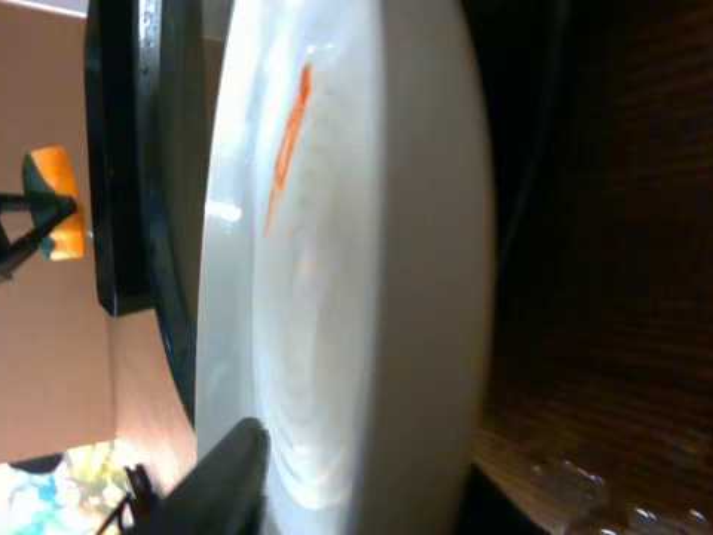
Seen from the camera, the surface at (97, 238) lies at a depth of 38.6 centimetres.
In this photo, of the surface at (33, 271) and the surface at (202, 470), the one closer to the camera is the surface at (202, 470).
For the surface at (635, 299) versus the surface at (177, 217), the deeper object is the surface at (177, 217).
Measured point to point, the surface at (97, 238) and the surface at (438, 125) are 39.4 centimetres apart.
